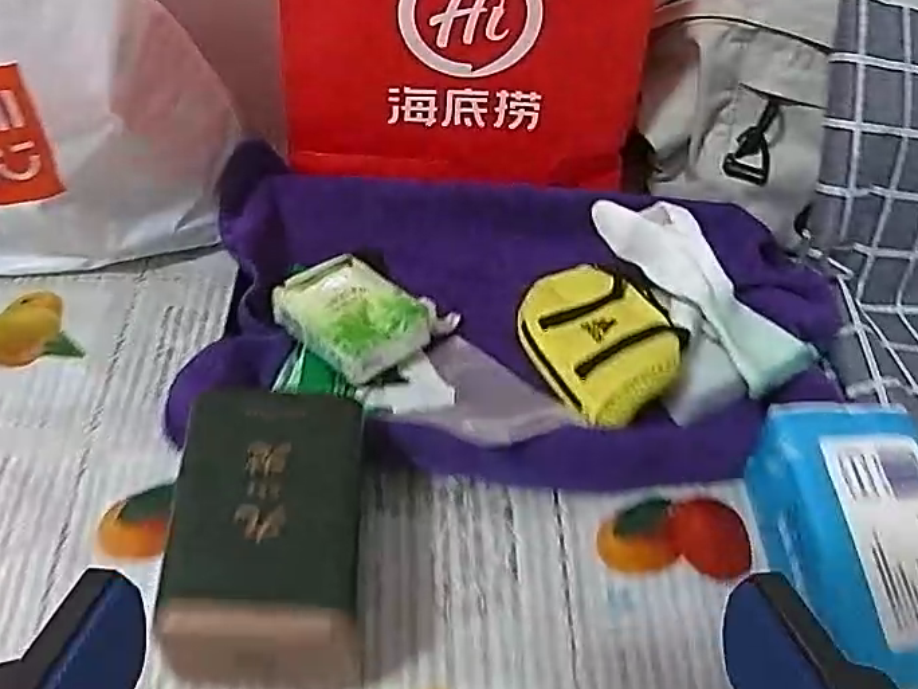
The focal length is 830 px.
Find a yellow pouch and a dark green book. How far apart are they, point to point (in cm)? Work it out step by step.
Yellow pouch: at (600, 347), depth ≈ 42.4 cm
Dark green book: at (259, 532), depth ≈ 31.6 cm
Difference in the image plane ≈ 17.2 cm
Depth difference = 42.4 - 31.6 = 10.8 cm
Distance = √(difference in the image plane² + depth difference²) = √(17.2² + 10.8²) = 20.3 cm
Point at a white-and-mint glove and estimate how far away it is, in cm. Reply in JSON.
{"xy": [702, 285], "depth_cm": 42.8}
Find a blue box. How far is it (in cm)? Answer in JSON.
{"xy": [877, 540], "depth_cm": 33.4}
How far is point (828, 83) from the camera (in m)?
0.463
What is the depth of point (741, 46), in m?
0.496
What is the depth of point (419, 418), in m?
0.393
